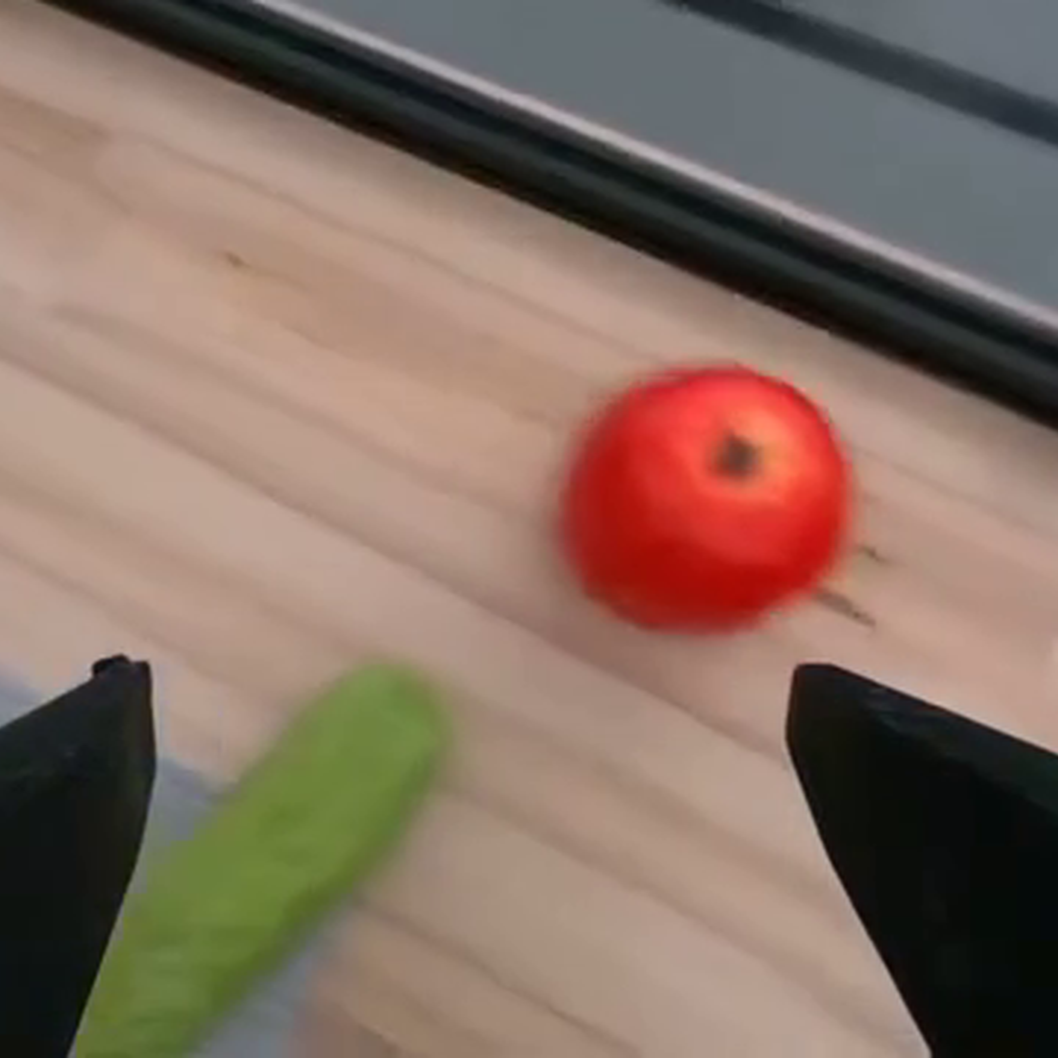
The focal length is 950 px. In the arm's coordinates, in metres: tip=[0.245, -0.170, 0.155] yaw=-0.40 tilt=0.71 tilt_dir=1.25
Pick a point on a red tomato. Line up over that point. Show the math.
Red tomato: pixel (706, 492)
Spot straight below the gripper: (477, 803)
Error right in the image ≈ 0.055 m
Error up in the image ≈ 0.067 m
Image right, in the arm's axes = (cos(yaw), sin(yaw)) = (cos(-0.40), sin(-0.40)) = (0.921, -0.389)
Image up, in the arm's axes = (-sin(yaw), cos(yaw)) = (0.389, 0.921)
Move = error right × image right + error up × image up = 0.055 × (0.921, -0.389) + 0.067 × (0.389, 0.921) = (0.077, 0.040) m
New position = tip + move = (0.245, -0.170) + (0.077, 0.040) = (0.322, -0.130) m
Length of the move = √(0.077² + 0.040²) = 0.087 m
Lined up already (within 0.02 m)? 0.087 ≥ 0.02, so no
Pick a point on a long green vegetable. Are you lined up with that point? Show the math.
Long green vegetable: pixel (271, 853)
Spot straight below the gripper: (477, 803)
Error right in the image ≈ -0.049 m
Error up in the image ≈ -0.014 m
Image right, in the arm's axes = (cos(yaw), sin(yaw)) = (cos(-0.40), sin(-0.40)) = (0.921, -0.389)
Image up, in the arm's axes = (-sin(yaw), cos(yaw)) = (0.389, 0.921)
Move = error right × image right + error up × image up = -0.049 × (0.921, -0.389) + (-0.014) × (0.389, 0.921) = (-0.051, 0.006) m
New position = tip + move = (0.245, -0.170) + (-0.051, 0.006) = (0.194, -0.164) m
Length of the move = √((-0.051)² + 0.006²) = 0.051 m
Lined up (within 0.02 m)? 0.051 ≥ 0.02, so no
